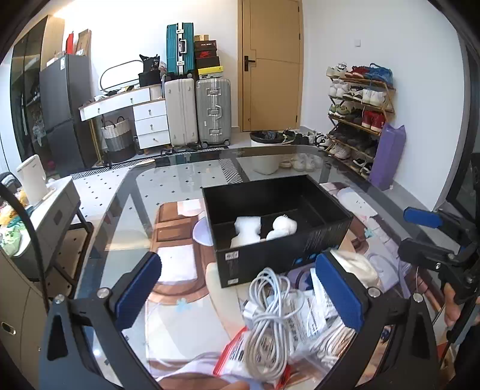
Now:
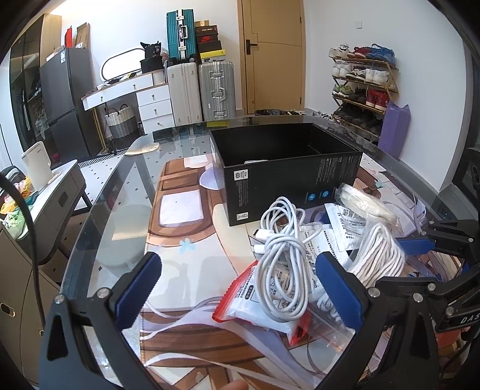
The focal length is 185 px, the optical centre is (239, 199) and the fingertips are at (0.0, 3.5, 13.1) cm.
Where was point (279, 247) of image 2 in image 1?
[264, 324]
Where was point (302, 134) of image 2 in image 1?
[295, 187]
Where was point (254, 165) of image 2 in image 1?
[244, 247]
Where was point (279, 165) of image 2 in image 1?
[268, 244]
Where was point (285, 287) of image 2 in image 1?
[269, 351]
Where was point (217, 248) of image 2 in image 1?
[210, 310]
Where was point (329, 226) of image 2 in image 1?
[312, 293]
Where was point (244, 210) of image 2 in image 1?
[234, 277]
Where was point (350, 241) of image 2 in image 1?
[330, 309]
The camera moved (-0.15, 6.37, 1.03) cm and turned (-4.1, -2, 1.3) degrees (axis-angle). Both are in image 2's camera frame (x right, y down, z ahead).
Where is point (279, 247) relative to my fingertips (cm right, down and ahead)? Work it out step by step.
Same point in image 1: (264, 324)
Lens distortion: too large to triangulate
Depth by eye ≈ 13.0 cm
Right of the camera ≈ 3.0 cm
Down from the camera ≈ 3.6 cm
Offset = (right, down, depth) - fingertips = (3.0, 3.6, 13.0) - (0.0, 3.5, 13.1) = (3.0, 0.1, -0.1) cm
Would closing now pinch that exact spot? maybe
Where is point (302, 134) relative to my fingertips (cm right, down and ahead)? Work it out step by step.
Same point in image 1: (295, 187)
Lens distortion: too large to triangulate
Depth by eye ≈ 28.3 cm
Right of the camera ≈ 10.6 cm
Down from the camera ≈ -10.8 cm
Offset = (right, down, depth) - fingertips = (10.6, -10.8, 28.3) - (0.0, 3.5, 13.1) = (10.6, -14.3, 15.2) cm
Would closing now pinch that exact spot? no
